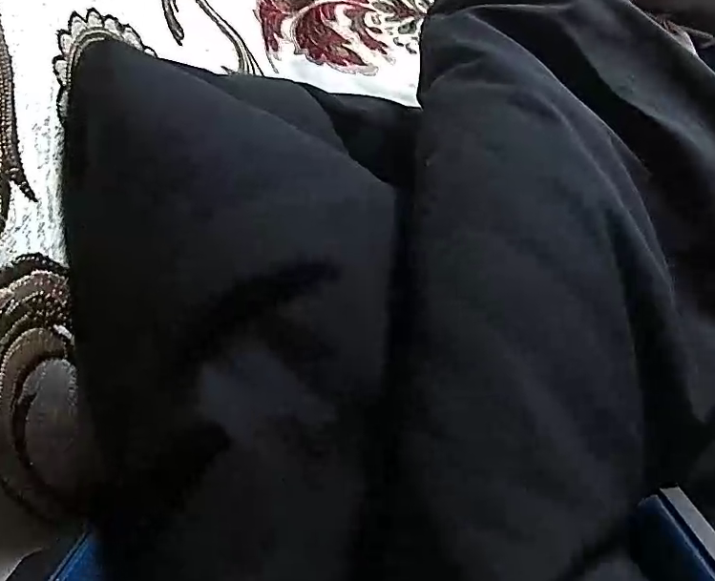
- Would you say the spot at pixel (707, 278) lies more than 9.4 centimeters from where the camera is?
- Yes
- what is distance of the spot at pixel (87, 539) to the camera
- 9.0 centimeters
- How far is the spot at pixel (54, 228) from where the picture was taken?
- 11.2 centimeters
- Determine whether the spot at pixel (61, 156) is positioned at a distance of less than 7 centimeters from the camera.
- No
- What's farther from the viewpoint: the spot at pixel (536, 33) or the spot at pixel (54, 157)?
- The spot at pixel (536, 33)
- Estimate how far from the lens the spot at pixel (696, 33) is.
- 114.0 centimeters
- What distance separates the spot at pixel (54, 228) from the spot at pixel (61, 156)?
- 1.7 centimeters
